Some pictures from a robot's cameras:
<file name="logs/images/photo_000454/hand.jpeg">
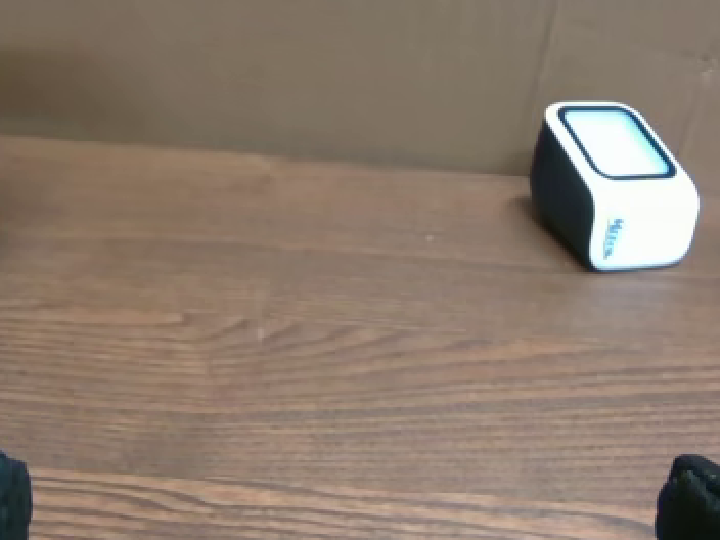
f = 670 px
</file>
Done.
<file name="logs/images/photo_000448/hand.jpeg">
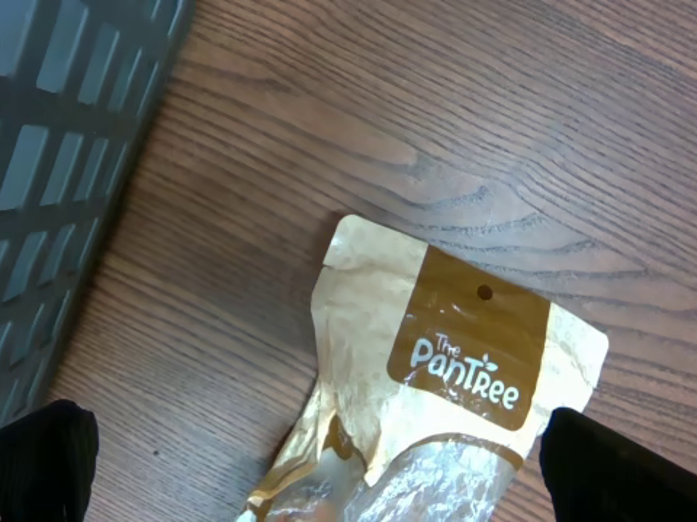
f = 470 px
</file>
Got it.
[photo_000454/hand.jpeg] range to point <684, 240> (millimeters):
497
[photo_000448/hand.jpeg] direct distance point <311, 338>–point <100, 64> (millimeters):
165
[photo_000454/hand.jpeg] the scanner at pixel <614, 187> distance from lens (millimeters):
469
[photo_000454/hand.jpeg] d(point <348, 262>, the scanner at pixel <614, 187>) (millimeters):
194
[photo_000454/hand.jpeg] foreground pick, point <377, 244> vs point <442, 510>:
point <442, 510>
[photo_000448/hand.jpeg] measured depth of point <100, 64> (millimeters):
144
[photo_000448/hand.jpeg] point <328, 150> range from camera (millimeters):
244
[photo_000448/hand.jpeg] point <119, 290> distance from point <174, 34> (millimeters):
137
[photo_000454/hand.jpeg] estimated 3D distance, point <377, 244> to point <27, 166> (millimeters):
308
